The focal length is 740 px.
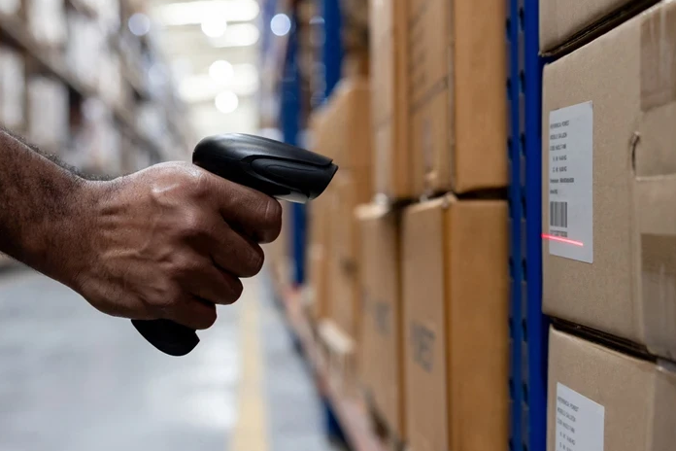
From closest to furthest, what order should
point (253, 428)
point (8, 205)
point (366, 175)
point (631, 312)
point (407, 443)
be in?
point (631, 312) < point (8, 205) < point (407, 443) < point (366, 175) < point (253, 428)

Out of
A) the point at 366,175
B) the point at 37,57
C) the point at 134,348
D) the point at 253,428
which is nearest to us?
the point at 366,175

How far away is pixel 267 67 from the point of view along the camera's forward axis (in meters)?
8.93

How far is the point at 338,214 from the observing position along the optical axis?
107 inches

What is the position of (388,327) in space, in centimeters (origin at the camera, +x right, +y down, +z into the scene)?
(11, 23, 171)

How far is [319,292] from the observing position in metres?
3.23

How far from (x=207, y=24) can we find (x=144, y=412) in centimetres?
1805

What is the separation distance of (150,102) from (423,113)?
13671mm

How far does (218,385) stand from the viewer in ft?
12.0

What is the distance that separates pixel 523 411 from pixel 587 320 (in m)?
0.33

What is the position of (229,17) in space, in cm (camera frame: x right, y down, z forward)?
(-279, -538, 1921)

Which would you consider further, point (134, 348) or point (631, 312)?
point (134, 348)

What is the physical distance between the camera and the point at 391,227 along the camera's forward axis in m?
1.62

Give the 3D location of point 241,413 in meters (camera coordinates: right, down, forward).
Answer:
(-0.41, 0.79, 3.19)

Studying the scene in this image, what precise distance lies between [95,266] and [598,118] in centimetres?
61

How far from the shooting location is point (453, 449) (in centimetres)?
112

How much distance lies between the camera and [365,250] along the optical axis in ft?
6.64

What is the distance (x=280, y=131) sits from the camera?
27.0 feet

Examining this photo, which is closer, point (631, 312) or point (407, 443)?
point (631, 312)

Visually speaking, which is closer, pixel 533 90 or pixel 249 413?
pixel 533 90

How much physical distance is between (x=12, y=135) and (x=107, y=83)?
374 inches

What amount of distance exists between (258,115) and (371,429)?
1124 cm

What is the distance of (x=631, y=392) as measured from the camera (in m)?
0.69
